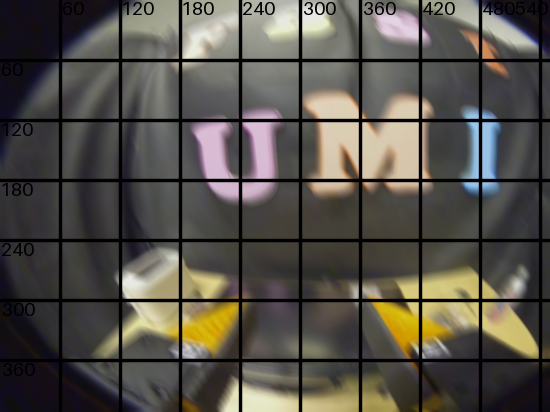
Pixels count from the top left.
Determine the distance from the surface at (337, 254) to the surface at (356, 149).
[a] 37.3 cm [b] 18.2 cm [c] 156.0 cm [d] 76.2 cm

[a] 37.3 cm

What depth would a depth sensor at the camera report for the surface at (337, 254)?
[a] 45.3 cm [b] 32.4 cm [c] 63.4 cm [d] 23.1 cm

[c] 63.4 cm

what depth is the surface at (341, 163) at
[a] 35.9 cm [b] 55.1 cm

[b] 55.1 cm

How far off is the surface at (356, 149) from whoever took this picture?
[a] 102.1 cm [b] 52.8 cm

[b] 52.8 cm

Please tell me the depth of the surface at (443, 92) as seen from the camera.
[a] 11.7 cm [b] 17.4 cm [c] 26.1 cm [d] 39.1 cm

[d] 39.1 cm

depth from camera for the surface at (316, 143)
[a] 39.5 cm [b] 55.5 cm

[b] 55.5 cm

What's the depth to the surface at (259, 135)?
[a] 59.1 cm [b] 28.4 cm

[a] 59.1 cm

